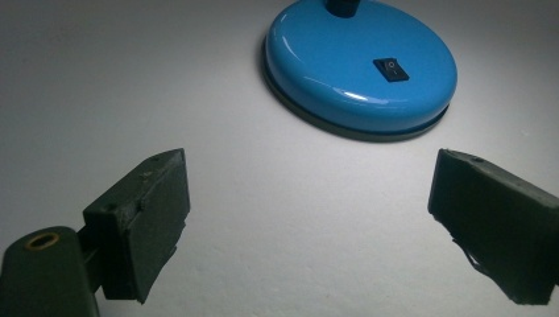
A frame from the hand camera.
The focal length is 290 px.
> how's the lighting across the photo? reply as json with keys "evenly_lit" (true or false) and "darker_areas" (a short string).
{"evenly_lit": false, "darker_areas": "edges and corners"}
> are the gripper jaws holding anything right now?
no, they're open and empty
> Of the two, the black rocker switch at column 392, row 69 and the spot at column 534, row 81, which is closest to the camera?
the black rocker switch at column 392, row 69
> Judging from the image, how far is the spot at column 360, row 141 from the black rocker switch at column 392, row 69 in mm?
51 millimeters
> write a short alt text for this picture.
an open dark gripper over a pale surface, facing a glossy blue round base with a small black switch.
